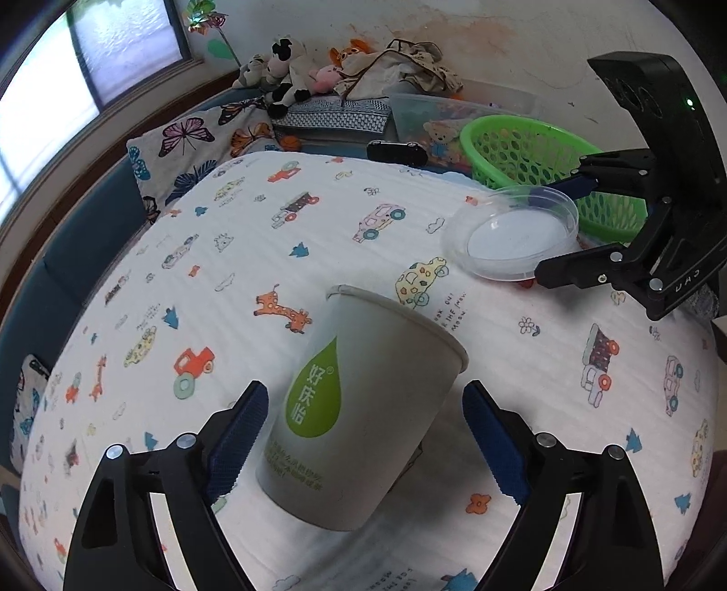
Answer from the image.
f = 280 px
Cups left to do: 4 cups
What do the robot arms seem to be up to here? They seem to be handling a pale cup and a clear round piece of plastic, perhaps to put the two together.
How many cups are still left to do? There are 4 cups left to do.
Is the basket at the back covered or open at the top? The basket is open at the top.
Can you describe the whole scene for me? A pale cup with a green drop-shaped logo sits between dark gripper jaws on a white cloth printed with cars, animals and trees. On the right, a black robot arm is at a clear round plastic piece, with a green basket behind it. Stuffed toys, a butterfly-print cushion and a window are in the background.
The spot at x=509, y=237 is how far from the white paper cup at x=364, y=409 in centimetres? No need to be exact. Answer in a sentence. Measured in 3D, the distance from the white paper cup at x=364, y=409 to the spot at x=509, y=237 is 16 cm.
